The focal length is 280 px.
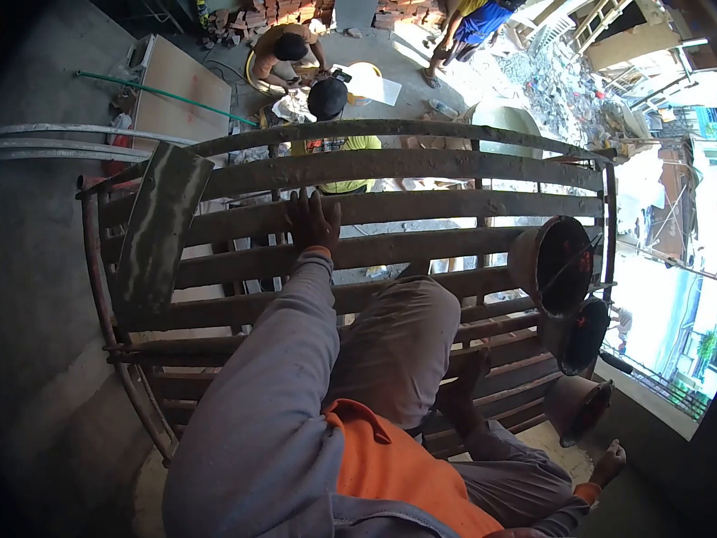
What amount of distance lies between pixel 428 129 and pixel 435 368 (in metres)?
0.518

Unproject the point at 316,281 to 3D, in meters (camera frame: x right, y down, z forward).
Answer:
(-0.064, 0.018, 0.419)

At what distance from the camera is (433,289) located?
1.456ft

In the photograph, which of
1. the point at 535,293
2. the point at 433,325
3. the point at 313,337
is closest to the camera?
the point at 313,337

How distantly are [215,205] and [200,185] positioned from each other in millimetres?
1410

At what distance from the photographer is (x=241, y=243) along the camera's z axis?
1.845m

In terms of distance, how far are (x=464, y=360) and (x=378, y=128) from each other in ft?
2.092

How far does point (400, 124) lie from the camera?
22.09 inches

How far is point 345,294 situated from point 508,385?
603mm

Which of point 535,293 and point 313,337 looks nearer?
point 313,337

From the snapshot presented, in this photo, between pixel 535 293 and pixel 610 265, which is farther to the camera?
pixel 610 265

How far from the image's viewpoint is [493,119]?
1855mm

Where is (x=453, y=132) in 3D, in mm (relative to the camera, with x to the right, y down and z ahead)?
(224, -334, 582)

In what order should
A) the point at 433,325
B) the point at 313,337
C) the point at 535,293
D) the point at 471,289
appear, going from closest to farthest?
the point at 313,337 < the point at 433,325 < the point at 535,293 < the point at 471,289

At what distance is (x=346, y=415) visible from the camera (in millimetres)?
265

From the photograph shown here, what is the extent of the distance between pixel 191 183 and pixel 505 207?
0.751 m

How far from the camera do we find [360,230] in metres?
2.249

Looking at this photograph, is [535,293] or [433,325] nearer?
[433,325]

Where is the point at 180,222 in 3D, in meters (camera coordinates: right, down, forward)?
(-0.402, -0.105, 0.519)

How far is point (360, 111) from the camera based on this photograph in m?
2.186

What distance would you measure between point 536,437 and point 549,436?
9.3cm

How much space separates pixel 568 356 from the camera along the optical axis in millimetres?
562

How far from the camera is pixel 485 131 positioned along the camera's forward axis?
581mm
